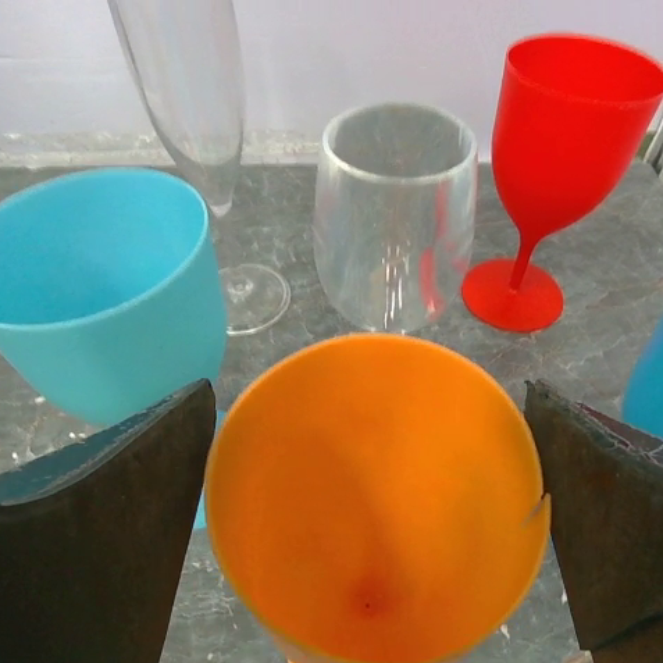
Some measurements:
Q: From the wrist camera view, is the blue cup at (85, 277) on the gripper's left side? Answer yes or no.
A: Yes.
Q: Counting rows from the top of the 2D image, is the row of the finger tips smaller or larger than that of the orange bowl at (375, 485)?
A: Smaller.
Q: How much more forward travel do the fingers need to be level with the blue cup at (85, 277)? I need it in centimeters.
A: About 8.1 cm.
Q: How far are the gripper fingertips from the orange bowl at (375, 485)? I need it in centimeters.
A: About 4.1 cm.
